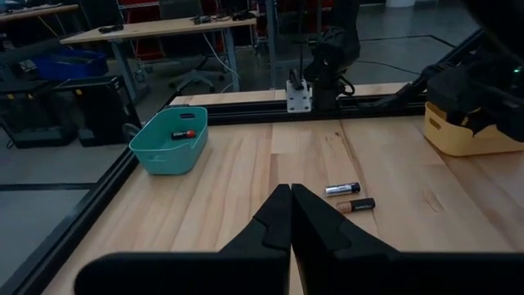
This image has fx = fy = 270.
**Question:** What would the coordinates of the battery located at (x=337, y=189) be in the camera's reference frame (x right, y down, z forward), in centimetres?
**Answer:** [10.4, 5.6, 37.3]

